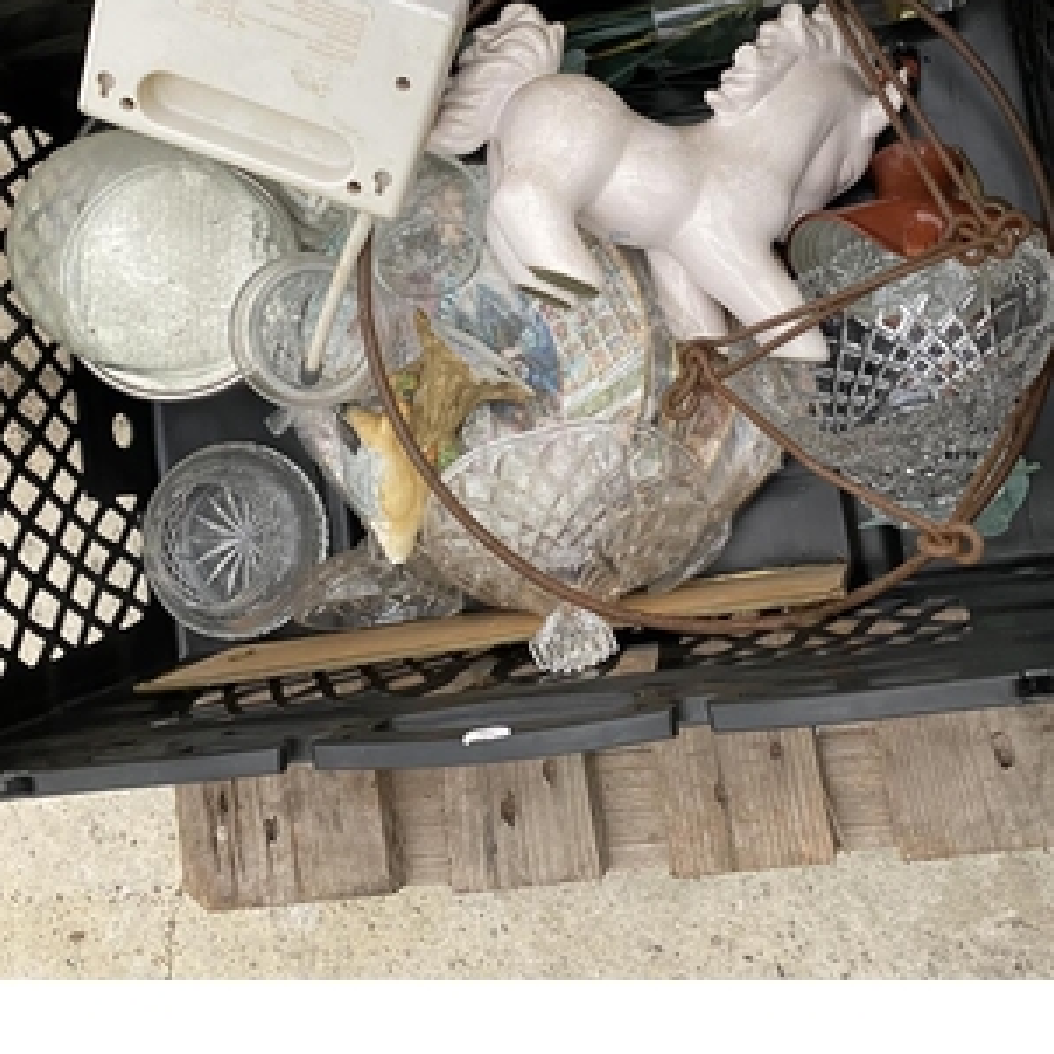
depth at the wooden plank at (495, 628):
1.062 m.
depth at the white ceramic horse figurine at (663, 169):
0.995 m.
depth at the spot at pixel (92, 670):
1.119 m.
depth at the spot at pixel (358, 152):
0.963 m.
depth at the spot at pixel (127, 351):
1.093 m.
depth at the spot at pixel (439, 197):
1.058 m.
